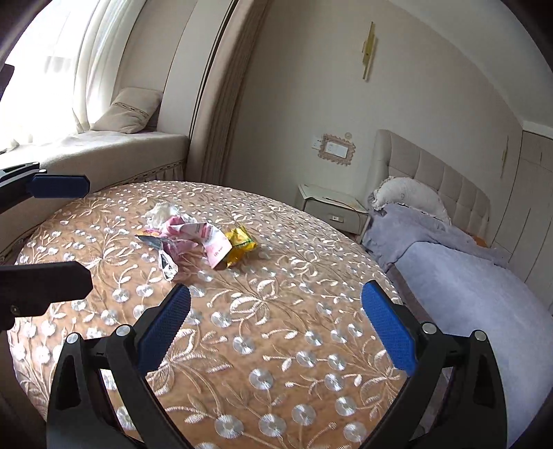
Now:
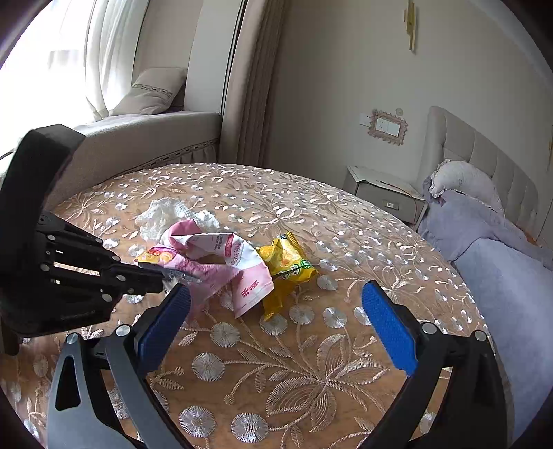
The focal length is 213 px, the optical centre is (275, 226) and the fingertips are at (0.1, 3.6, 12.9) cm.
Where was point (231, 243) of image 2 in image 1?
[206, 228]
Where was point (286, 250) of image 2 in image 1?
[240, 234]
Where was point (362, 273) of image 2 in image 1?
[289, 252]
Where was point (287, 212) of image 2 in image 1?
[241, 217]
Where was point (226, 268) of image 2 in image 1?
[201, 245]
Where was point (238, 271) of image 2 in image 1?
[210, 244]
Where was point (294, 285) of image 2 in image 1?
[244, 252]
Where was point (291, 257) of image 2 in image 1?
[242, 237]
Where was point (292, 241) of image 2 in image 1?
[244, 230]
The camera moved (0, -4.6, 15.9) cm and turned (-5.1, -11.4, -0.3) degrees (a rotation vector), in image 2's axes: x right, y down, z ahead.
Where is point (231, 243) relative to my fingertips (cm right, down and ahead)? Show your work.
Same point in image 1: (206, 228)
Lens distortion: small
Without the rotation = (206, 228) rotated by (5.1, 11.4, 0.3) degrees = (250, 209)
Shift in y = 209 - 243 = -34 px
Pixels from centre = 209 - 226 = -17 px
Depth = (focal length × move down - pixels from centre × move ahead) / shift = (213 × (-4.6) - (-17) × 15.9) / (-34) = (-979.8 - (-270.3)) / (-34) = -709.5 / (-34) = 20.9 cm
Right of the camera = (x - centre x) × depth / focal length = (231 - 275) × 20.9 / 213 = -4.3 cm
Down from the camera = (y - centre y) × depth / focal length = (243 - 226) × 20.9 / 213 = 1.7 cm
Offset = (right, down, depth) - fingertips = (-4.3, 1.7, 20.9) - (0.1, 3.6, 12.9) = (-4.4, -1.9, 8.0) cm
If I closed now, would that point be between the fingertips? no
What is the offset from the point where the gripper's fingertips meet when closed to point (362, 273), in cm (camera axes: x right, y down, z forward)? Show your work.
Same point in image 1: (289, 252)
Lens distortion: too large to triangulate
Depth ≈ 25.4 cm
Right of the camera ≈ 11.1 cm
Down from the camera ≈ 6.0 cm
Offset = (right, down, depth) - fingertips = (11.1, 6.0, 25.4) - (0.1, 3.6, 12.9) = (11.0, 2.4, 12.5) cm
If I closed now, would that point be between the fingertips? no
